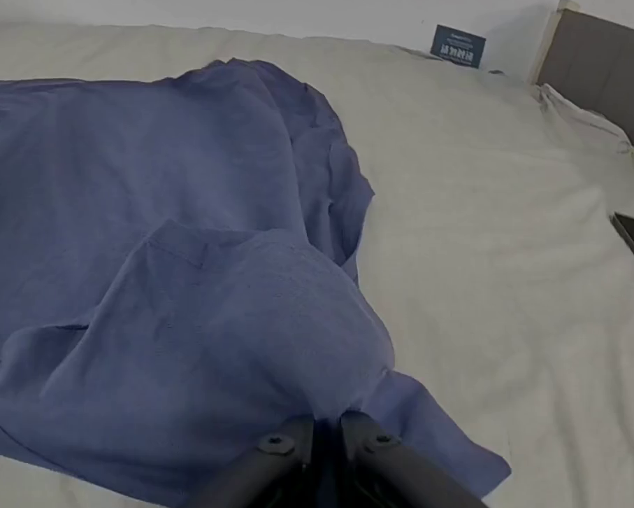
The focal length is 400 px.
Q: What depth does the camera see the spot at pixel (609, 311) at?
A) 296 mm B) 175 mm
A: A) 296 mm
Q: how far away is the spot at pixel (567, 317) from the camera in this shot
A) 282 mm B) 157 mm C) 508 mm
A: A) 282 mm
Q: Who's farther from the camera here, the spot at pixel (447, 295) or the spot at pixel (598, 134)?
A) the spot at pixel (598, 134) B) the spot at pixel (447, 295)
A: A) the spot at pixel (598, 134)
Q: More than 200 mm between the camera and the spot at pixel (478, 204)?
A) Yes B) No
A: A) Yes
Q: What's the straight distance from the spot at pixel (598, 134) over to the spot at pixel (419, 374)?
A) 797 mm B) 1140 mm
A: A) 797 mm
